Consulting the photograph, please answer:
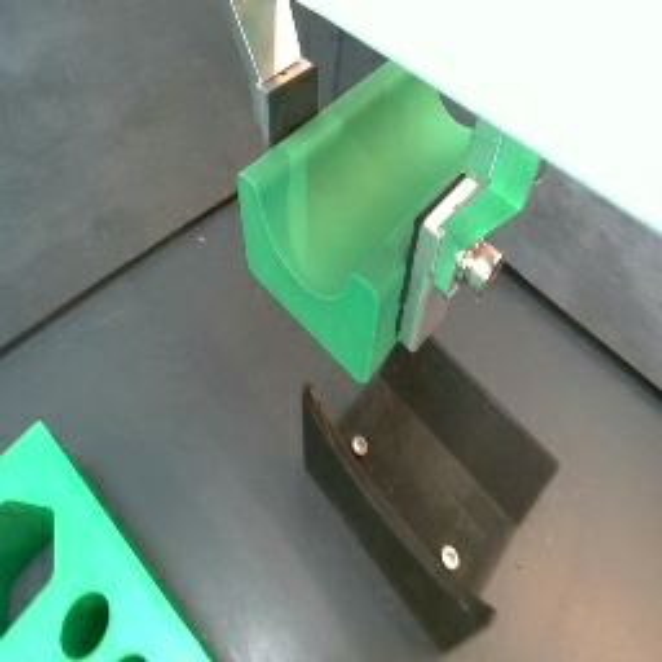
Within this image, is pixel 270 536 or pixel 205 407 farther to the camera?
pixel 205 407

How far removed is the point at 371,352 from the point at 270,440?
179 millimetres

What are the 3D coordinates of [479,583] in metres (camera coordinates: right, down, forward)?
(0.094, 0.112, 0.240)

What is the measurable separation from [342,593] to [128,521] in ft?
0.463

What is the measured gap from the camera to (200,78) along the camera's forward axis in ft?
1.233

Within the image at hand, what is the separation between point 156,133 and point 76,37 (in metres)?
0.077

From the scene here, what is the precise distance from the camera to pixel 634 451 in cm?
28.9

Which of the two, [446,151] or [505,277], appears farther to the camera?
[505,277]

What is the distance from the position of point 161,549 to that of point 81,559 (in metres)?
0.057

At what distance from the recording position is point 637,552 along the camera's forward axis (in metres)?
0.257

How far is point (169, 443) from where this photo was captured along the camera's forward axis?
285mm

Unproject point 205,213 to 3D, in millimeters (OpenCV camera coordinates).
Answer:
(-115, -88, 394)

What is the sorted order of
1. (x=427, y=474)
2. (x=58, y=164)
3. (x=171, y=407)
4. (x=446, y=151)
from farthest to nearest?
(x=58, y=164), (x=171, y=407), (x=427, y=474), (x=446, y=151)

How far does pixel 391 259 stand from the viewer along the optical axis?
12.2 centimetres

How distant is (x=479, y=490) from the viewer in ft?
0.875

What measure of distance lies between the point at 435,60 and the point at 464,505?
0.762ft

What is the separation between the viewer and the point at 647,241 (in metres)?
0.309

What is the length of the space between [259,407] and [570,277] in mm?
265

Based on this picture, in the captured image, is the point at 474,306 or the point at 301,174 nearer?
the point at 301,174

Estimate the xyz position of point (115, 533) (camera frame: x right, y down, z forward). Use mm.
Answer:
(-108, 78, 208)

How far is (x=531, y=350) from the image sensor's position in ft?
1.076

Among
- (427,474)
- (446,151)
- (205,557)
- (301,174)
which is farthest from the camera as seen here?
(427,474)

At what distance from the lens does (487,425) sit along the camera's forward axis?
264 millimetres
